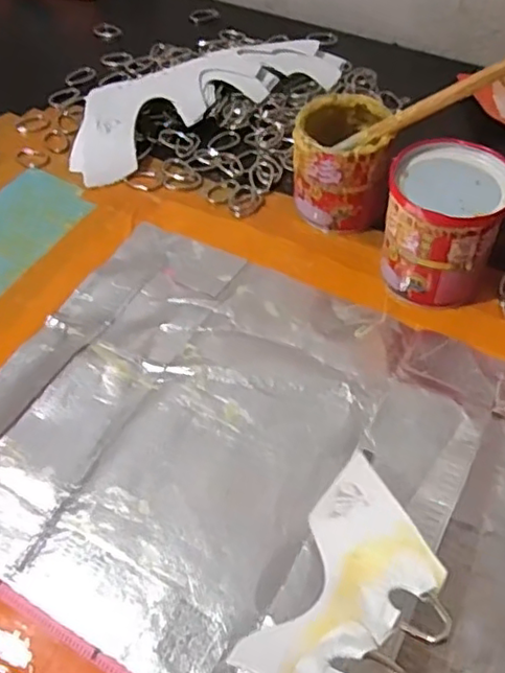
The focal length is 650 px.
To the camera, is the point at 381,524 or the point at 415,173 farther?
the point at 415,173

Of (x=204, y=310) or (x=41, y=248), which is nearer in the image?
(x=204, y=310)

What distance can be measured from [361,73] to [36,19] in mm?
365

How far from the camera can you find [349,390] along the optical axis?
1.193ft

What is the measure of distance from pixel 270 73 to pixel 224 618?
406 millimetres

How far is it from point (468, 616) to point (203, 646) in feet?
0.390

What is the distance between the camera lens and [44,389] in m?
0.366

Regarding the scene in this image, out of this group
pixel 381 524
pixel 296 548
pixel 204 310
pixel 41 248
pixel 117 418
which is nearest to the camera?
pixel 381 524

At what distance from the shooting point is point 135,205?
0.464 metres

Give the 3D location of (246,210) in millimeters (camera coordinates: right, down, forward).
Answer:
(-4, -89, 456)

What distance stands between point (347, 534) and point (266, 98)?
368mm

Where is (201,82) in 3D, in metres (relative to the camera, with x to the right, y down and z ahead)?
(-0.041, -0.203, 0.507)

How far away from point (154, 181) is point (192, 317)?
133 mm

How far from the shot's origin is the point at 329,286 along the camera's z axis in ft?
1.355

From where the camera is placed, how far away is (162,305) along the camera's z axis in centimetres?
40.7

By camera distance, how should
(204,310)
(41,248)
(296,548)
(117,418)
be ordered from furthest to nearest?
(41,248)
(204,310)
(117,418)
(296,548)

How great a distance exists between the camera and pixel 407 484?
33.2cm

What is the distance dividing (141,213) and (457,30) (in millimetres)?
335

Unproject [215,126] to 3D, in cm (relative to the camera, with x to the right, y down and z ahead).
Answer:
(-2.9, -16.7, 50.9)

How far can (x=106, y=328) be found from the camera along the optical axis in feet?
1.295

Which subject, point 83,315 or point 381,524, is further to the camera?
point 83,315

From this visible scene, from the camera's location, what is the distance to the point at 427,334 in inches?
15.32

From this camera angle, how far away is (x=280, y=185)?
1.543ft
